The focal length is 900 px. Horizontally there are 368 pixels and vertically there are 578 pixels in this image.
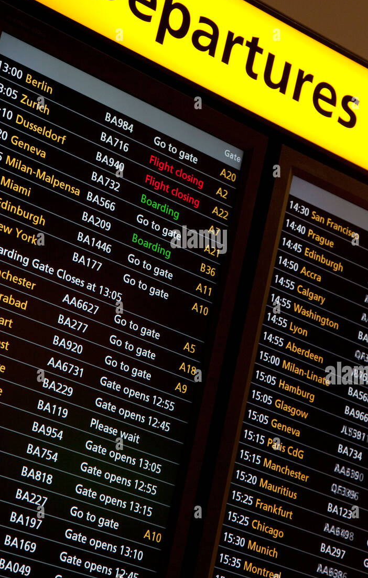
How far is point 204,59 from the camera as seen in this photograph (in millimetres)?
2894

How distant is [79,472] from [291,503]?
732 millimetres

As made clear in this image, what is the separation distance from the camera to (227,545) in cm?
270

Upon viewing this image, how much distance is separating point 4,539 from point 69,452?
0.28m

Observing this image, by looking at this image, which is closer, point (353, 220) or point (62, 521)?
point (62, 521)

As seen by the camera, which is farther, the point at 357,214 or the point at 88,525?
the point at 357,214

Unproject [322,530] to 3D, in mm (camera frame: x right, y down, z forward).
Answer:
(440, 765, 2873)

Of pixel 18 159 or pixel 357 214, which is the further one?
pixel 357 214

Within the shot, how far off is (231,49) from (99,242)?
0.84 metres

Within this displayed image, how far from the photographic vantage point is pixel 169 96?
2.80 metres

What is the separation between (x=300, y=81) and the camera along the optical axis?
10.2ft

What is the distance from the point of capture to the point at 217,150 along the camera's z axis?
292 cm

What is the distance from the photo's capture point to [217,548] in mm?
2657

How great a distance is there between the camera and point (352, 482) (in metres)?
2.97

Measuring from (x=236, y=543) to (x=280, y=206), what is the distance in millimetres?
1076

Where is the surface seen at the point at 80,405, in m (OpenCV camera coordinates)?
(-0.29, 0.32, 2.52)

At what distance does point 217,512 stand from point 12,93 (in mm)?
1350

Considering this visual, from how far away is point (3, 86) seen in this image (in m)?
2.53

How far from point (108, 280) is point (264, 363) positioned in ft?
1.96

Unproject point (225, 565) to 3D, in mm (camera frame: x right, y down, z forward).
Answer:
(123, 816, 2688)

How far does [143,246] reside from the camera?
270 cm
